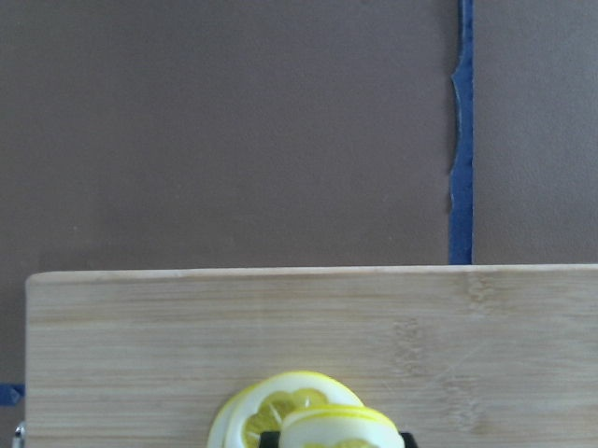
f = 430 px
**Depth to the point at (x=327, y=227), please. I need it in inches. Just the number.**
7.5

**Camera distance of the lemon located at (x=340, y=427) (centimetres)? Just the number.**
12.8

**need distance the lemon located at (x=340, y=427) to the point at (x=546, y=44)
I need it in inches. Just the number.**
7.1

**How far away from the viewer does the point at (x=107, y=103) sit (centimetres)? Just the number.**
19.7

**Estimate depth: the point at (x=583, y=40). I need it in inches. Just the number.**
7.5

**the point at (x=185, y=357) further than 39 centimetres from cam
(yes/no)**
No.

